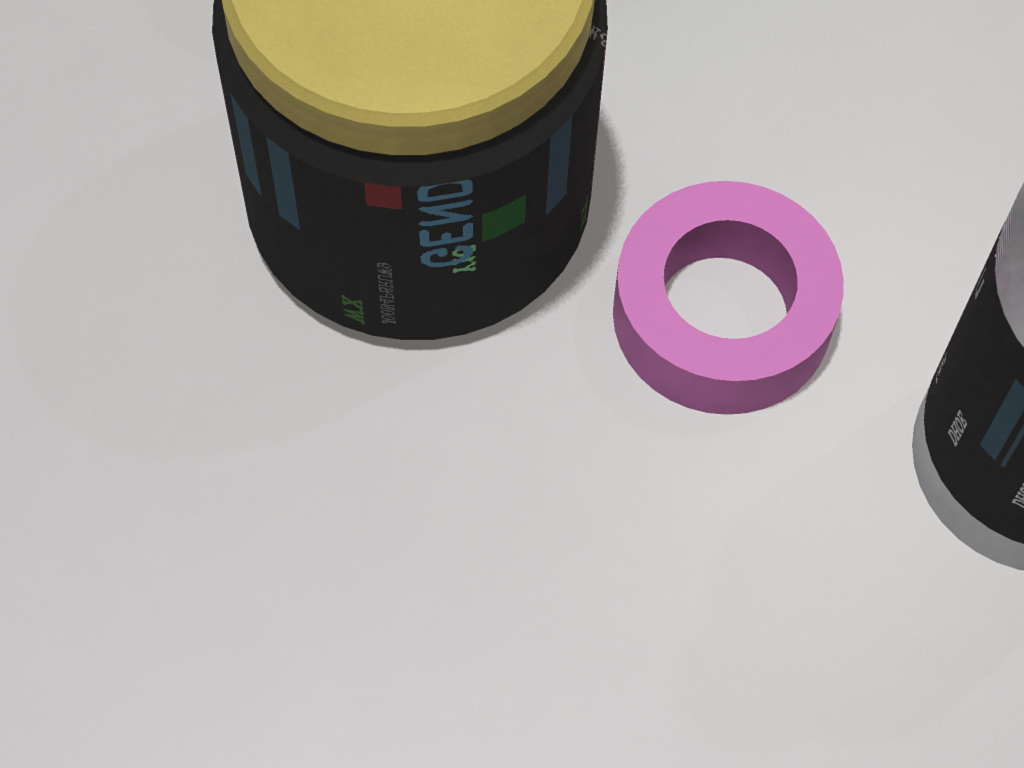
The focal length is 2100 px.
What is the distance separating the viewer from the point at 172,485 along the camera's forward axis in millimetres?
497

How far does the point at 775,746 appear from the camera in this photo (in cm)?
47.3

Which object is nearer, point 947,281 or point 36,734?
point 36,734

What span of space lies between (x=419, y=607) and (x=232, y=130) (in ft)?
0.384

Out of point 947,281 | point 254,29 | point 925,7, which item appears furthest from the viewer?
point 925,7

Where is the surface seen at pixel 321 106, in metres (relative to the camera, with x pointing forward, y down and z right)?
(0.428, -0.056, -0.039)

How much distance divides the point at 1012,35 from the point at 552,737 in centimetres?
22.7

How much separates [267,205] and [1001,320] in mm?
167

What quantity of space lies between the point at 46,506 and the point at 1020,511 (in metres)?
0.224

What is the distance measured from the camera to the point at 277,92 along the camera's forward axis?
434mm

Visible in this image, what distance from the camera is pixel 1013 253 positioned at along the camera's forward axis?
41.0cm

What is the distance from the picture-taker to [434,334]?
0.505m

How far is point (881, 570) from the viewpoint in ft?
1.610

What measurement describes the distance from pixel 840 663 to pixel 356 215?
150mm

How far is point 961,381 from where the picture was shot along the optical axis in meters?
0.454

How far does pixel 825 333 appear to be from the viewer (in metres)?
0.496

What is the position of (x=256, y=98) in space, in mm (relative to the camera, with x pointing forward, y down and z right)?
(447, -61, -54)

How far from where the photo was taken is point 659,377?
0.502m

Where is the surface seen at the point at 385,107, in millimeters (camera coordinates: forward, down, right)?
(427, -56, -26)

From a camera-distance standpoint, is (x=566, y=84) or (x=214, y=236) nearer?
(x=566, y=84)

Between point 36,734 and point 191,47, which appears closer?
point 36,734

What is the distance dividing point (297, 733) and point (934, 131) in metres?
0.224

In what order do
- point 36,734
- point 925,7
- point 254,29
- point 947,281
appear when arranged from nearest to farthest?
point 254,29
point 36,734
point 947,281
point 925,7
